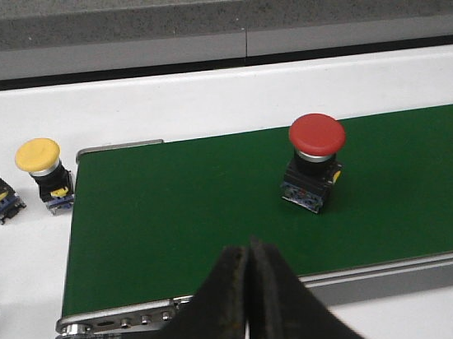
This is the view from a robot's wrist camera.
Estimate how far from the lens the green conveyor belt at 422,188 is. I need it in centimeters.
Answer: 33.8 cm
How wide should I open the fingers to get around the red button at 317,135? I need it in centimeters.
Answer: 3.8 cm
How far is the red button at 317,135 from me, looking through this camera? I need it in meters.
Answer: 0.276 m
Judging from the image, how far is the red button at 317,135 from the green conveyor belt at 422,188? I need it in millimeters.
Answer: 122 mm
